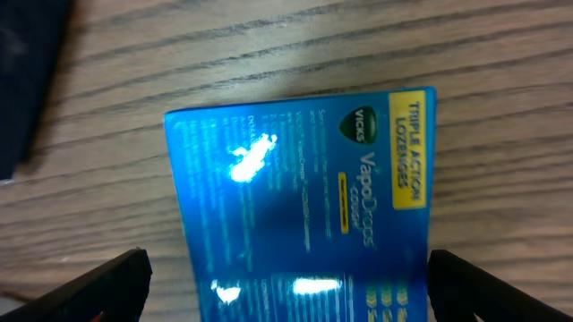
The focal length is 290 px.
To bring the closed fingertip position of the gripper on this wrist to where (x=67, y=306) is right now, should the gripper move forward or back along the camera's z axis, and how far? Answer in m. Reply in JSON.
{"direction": "back", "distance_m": 0.033}

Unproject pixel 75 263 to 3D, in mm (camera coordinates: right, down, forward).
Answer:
(-95, 47, 131)

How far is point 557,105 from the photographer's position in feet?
0.36

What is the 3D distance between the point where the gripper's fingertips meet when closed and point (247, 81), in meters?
0.07

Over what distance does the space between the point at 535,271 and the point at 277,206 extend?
0.397 ft

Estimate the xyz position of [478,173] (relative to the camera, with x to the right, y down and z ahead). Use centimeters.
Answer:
(7.8, 0.6, 11.6)

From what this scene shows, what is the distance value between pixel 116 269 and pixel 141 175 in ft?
0.17

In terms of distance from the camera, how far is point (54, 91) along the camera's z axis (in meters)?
0.12

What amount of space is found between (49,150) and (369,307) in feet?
0.45

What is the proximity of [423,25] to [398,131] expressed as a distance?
0.05 m

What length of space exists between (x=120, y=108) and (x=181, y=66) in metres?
0.03

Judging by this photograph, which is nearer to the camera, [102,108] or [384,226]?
[384,226]

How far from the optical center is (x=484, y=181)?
116 millimetres

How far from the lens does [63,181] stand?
0.402 feet

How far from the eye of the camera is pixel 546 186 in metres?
0.12

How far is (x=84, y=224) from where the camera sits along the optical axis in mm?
127

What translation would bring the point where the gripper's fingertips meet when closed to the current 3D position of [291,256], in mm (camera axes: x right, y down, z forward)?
(3, -5, -5)

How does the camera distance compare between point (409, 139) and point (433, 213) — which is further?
point (433, 213)

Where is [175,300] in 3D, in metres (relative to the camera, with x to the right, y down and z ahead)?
(-0.050, 0.065, 0.133)

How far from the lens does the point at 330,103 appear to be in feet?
0.27

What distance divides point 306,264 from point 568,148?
113 mm

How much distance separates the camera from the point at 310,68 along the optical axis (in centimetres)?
10.9

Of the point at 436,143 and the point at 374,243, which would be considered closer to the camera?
the point at 374,243

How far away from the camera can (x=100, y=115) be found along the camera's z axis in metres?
0.12

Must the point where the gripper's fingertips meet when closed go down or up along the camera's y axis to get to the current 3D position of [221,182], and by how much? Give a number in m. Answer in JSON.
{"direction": "up", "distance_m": 0.028}
